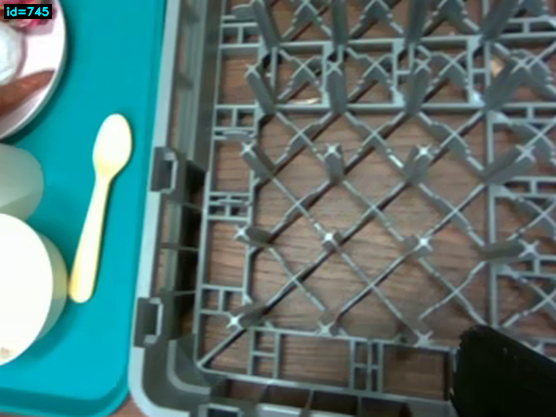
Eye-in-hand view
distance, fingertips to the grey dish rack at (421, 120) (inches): 12.8
